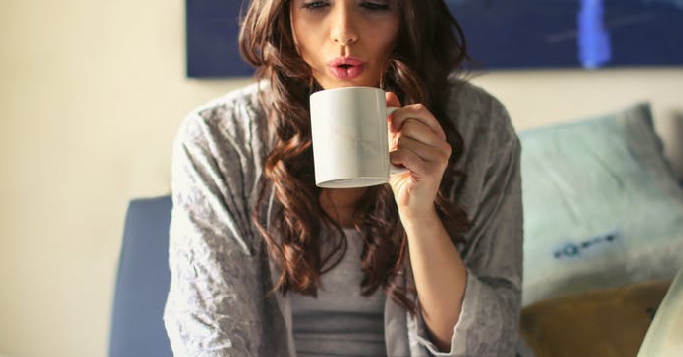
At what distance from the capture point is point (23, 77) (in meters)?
2.64

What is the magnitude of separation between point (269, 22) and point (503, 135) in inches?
16.8

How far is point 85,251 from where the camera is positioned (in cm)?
263

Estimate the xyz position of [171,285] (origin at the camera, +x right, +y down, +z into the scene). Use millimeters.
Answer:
(-254, 160, 1759)

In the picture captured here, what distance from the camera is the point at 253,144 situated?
5.88ft

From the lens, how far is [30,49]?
2643 millimetres

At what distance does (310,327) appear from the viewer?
178 centimetres

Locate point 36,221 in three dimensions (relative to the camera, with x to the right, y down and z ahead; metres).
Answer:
(-0.68, 0.10, 2.65)

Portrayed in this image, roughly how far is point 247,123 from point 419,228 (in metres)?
0.36

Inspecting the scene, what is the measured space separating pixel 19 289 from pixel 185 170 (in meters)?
1.03

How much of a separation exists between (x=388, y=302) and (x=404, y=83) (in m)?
0.33

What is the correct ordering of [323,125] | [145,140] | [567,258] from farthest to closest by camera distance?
[145,140] > [567,258] > [323,125]

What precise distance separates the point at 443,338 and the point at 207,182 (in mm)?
423

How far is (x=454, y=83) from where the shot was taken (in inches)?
73.7

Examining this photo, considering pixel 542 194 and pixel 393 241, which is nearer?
pixel 393 241

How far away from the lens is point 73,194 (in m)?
2.63

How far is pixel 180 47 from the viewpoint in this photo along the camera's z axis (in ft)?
8.46

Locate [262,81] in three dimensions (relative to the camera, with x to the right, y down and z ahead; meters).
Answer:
(-0.12, -0.15, 1.85)

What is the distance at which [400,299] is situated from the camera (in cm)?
172

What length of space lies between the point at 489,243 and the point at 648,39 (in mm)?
781

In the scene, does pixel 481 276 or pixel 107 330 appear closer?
pixel 481 276

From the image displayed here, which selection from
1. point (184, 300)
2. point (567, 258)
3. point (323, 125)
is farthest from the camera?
point (567, 258)

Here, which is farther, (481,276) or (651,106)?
(651,106)
